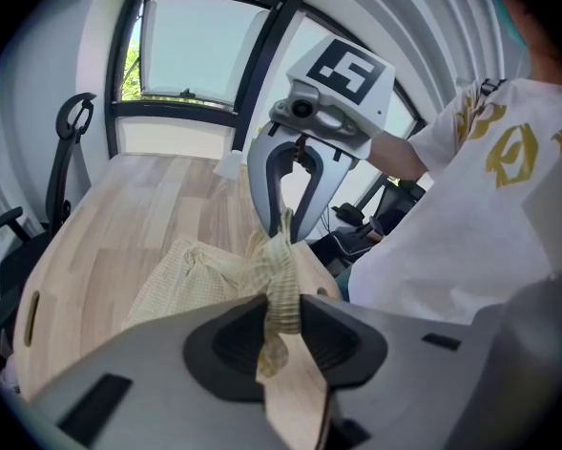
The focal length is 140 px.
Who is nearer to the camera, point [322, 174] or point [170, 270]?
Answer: Point [322, 174]
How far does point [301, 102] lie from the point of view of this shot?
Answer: Approximately 10.0 cm
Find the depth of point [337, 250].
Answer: Approximately 86.6 cm
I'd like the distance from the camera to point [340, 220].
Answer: Approximately 146.1 cm
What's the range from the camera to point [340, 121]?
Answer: Approximately 10.9 cm
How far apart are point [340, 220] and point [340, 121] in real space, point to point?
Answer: Approximately 147.1 cm
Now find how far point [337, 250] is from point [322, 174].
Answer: Approximately 83.6 cm
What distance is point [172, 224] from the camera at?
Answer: Approximately 30.1 cm
